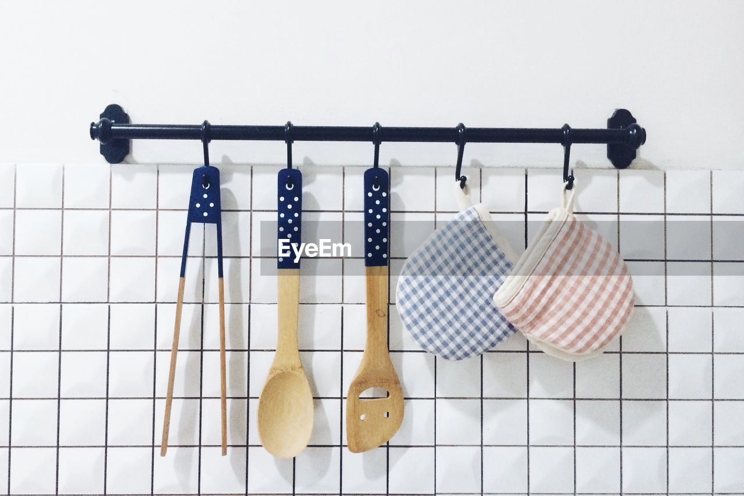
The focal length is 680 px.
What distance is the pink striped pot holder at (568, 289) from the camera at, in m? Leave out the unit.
0.696
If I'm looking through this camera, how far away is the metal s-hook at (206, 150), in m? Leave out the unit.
0.706
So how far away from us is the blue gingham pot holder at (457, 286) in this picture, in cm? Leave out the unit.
70.7
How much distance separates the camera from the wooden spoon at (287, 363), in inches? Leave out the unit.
28.2
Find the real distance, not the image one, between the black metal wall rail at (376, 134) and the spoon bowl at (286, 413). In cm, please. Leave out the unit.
30.7
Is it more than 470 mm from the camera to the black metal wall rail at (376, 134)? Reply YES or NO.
YES.
